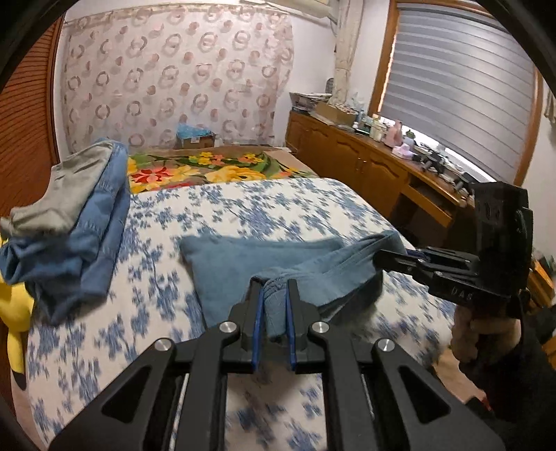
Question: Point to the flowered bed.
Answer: [243, 205]

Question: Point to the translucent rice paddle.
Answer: No translucent rice paddle visible.

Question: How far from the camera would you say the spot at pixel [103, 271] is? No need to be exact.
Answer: Around 20 centimeters.

